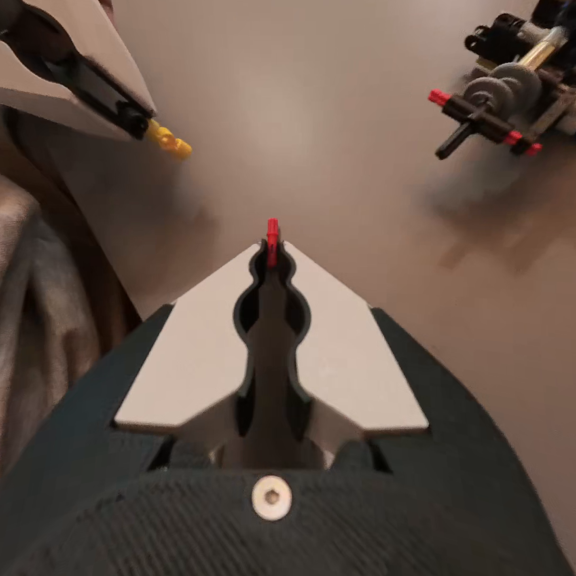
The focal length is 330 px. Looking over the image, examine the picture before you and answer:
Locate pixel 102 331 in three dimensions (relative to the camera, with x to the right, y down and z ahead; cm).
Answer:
(-9.9, 2.2, 17.0)

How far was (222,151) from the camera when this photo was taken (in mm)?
174

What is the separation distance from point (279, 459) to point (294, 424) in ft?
0.21

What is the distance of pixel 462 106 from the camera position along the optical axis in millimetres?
117

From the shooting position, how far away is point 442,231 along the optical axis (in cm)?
14.7

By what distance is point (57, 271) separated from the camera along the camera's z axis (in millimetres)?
163

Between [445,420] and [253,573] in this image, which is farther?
[445,420]

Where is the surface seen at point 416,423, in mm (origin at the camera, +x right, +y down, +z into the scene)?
(25, 26, 67)

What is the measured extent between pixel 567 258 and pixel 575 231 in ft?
0.04

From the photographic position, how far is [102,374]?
2.88 inches

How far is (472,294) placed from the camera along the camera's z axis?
14.0cm

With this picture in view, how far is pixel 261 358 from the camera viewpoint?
0.15 meters

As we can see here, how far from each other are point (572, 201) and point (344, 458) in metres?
0.15

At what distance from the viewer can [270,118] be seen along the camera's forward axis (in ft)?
0.57

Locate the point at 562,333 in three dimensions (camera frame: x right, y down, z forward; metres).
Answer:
(0.105, 0.017, 0.132)

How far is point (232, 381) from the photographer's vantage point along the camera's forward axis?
7.3cm

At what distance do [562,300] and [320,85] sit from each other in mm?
152

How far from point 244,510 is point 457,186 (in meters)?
0.15

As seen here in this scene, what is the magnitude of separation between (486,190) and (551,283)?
4.7cm
